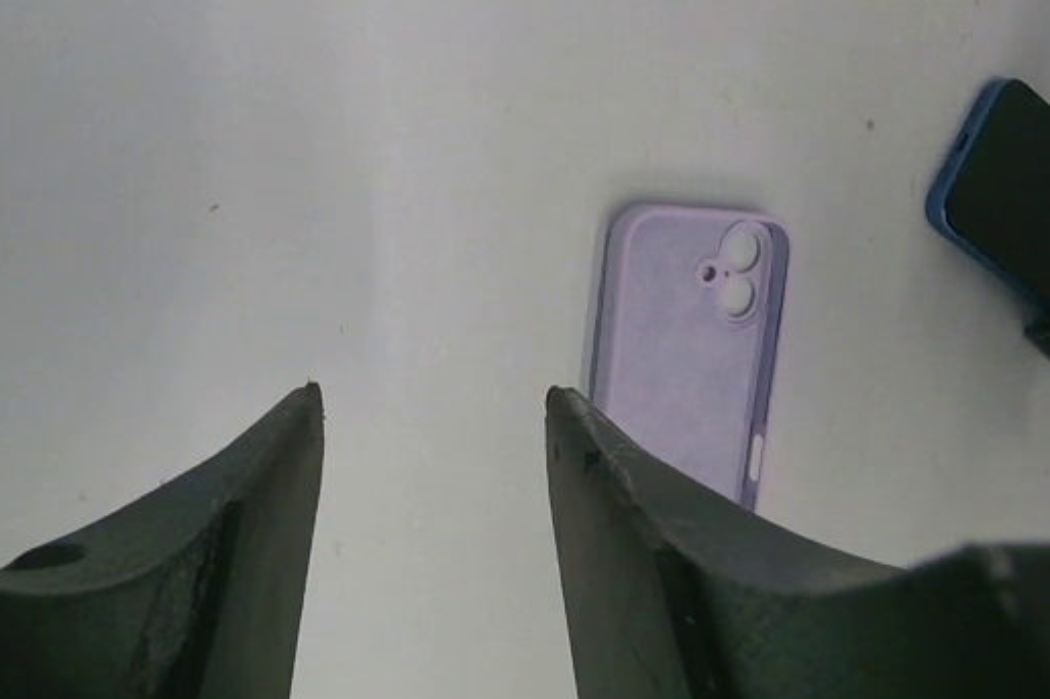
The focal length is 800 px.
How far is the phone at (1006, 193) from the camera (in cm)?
33.7
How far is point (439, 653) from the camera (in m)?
0.292
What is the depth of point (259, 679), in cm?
9.6
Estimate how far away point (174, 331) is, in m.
0.244
